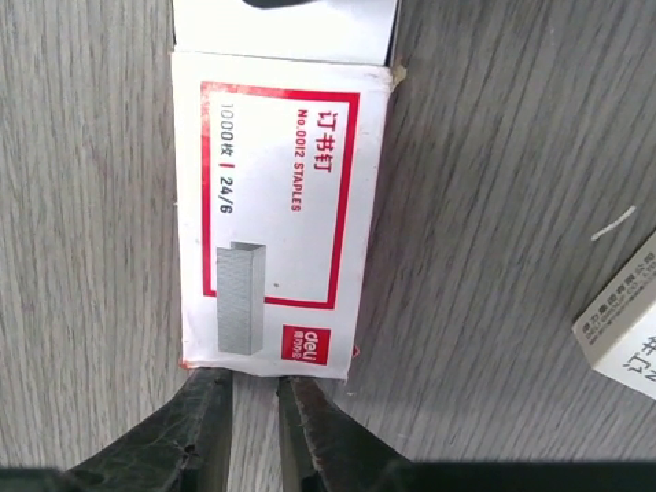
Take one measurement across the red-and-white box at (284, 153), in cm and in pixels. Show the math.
Real size: about 7.1 cm
Opposite edges: (281, 373), (287, 9)
Size in pixels = sqrt((287 - 281)^2 + (373 - 9)^2) = 364 px
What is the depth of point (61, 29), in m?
0.112
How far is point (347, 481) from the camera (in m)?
0.074
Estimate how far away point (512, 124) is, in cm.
11.1
